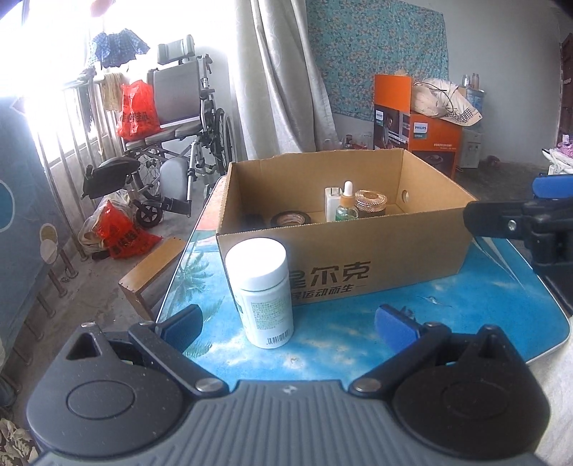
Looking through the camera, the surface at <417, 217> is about 26 centimetres away.
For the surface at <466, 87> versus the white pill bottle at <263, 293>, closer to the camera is the white pill bottle at <263, 293>.
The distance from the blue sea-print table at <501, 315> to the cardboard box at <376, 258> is 21 centimetres.
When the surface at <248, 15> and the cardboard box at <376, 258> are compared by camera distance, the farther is the surface at <248, 15>.
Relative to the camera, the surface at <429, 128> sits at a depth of 129 centimetres.
